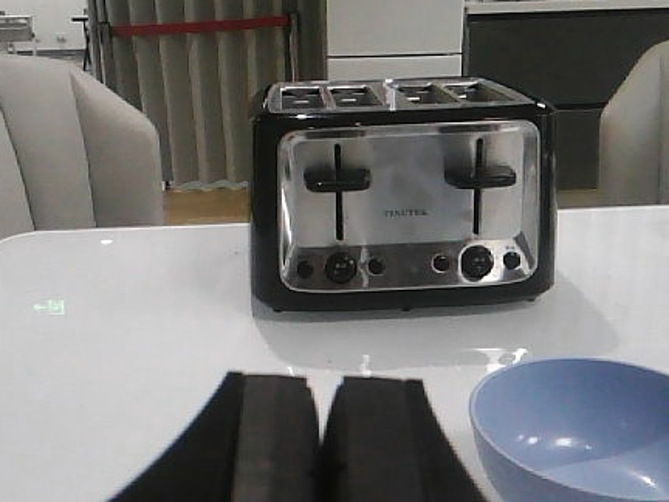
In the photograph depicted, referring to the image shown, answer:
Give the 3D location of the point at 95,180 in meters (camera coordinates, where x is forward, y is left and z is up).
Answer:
(1.630, 0.514, 0.151)

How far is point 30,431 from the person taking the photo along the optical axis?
491 millimetres

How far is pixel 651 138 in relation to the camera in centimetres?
166.9

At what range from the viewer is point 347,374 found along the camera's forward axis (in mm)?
554

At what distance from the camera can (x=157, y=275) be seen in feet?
2.500

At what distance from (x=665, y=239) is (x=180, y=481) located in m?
0.834

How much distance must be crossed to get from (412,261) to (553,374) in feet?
0.682

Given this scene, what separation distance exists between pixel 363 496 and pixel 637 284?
68.5 cm

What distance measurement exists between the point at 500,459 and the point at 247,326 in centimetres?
31.9

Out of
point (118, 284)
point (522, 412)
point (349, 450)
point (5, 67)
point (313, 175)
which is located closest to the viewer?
point (349, 450)

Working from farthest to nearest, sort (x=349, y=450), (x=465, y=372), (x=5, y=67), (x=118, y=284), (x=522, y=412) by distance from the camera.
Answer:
1. (x=5, y=67)
2. (x=118, y=284)
3. (x=465, y=372)
4. (x=522, y=412)
5. (x=349, y=450)

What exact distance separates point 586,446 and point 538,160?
10.11 inches

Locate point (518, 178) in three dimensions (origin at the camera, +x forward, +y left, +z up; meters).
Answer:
(0.622, -0.149, 0.059)

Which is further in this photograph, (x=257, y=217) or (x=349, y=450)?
(x=257, y=217)

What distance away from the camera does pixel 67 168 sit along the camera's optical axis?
5.232 feet

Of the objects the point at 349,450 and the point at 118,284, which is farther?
the point at 118,284

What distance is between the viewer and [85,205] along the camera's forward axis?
5.383 ft

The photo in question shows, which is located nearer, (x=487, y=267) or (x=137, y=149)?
(x=487, y=267)

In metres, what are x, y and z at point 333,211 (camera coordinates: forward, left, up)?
(0.621, 0.001, 0.032)

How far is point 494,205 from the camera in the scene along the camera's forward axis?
629 millimetres

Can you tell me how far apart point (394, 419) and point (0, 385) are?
20.44 inches

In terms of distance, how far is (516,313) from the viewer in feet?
2.138

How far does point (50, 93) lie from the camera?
1.558 metres
